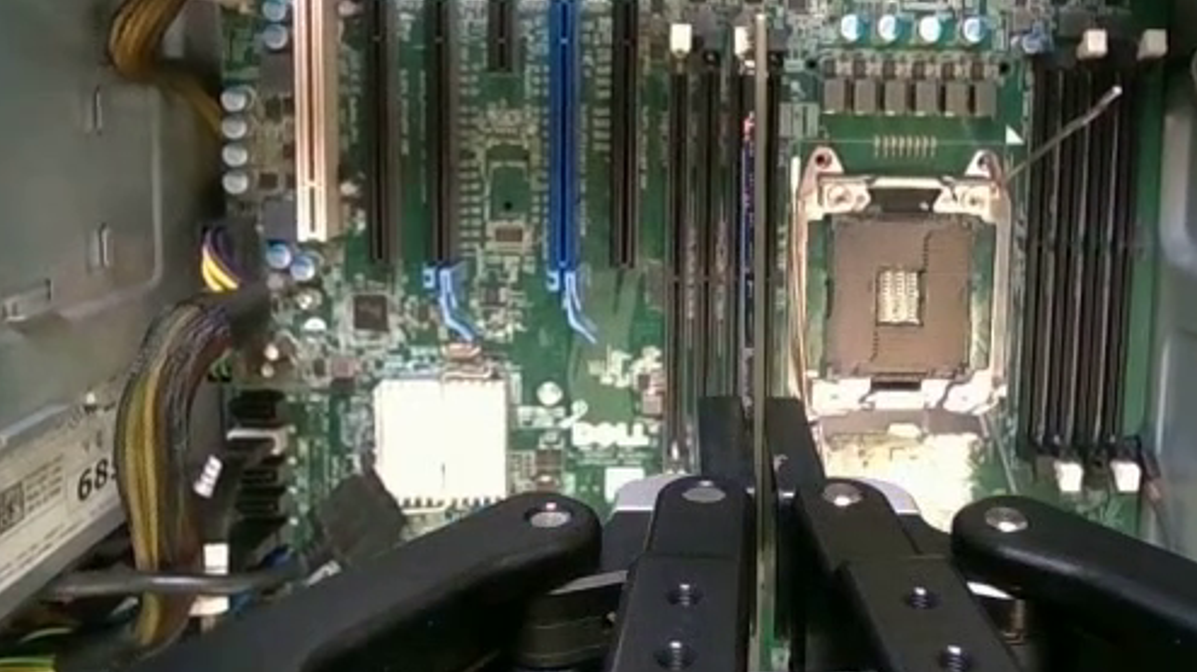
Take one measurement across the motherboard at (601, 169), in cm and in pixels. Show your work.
Physical span ≈ 32.0 cm
Opposite edges: (223, 169), (1154, 169)
Apparent span = 1154 - 223 = 931 px
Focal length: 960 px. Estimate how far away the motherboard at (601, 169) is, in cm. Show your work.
Depth = focal length * physical span / apparent span = 960 * 32.0 / 931 = 33.0 cm
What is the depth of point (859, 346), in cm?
33.1
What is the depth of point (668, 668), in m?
0.078
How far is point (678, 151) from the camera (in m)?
0.322
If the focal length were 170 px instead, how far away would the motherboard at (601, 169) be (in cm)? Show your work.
Depth = focal length * physical span / apparent span = 170 * 32.0 / 931 = 5.8 cm
